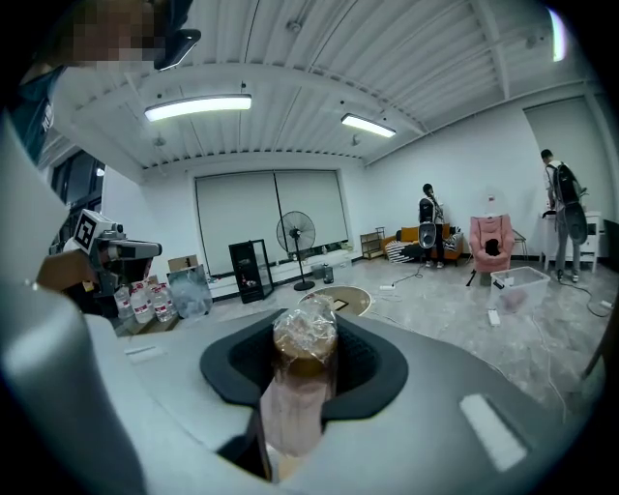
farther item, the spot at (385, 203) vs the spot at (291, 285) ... The spot at (385, 203).
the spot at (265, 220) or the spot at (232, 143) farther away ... The spot at (265, 220).
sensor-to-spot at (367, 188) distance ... 13.4 ft.
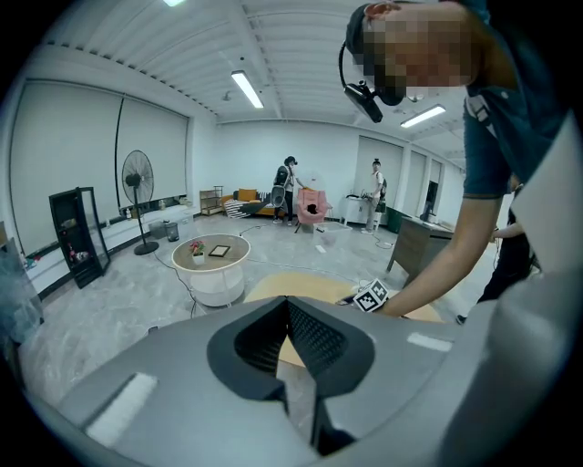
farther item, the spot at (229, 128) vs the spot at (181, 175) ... The spot at (229, 128).
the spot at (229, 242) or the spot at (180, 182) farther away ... The spot at (180, 182).
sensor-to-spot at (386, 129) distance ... 9.2 ft.
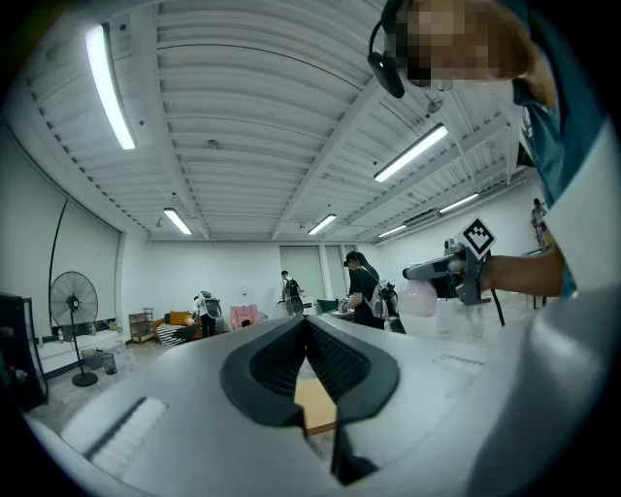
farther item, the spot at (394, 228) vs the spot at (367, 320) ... The spot at (394, 228).
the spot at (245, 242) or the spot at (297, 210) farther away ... The spot at (245, 242).
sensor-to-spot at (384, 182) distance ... 8.7 ft.
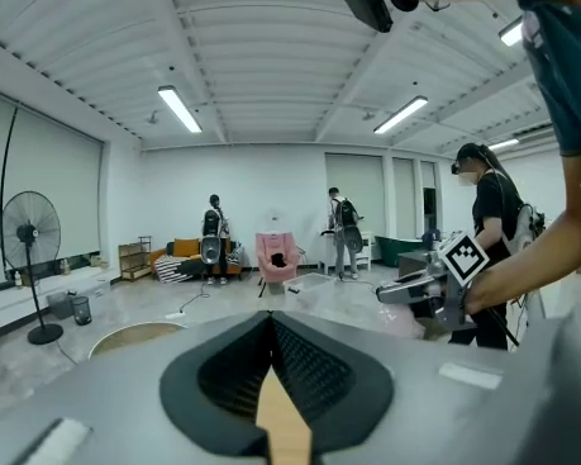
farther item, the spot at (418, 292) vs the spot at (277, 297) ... The spot at (277, 297).
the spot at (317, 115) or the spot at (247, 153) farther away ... The spot at (247, 153).
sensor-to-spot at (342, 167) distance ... 13.9 ft.
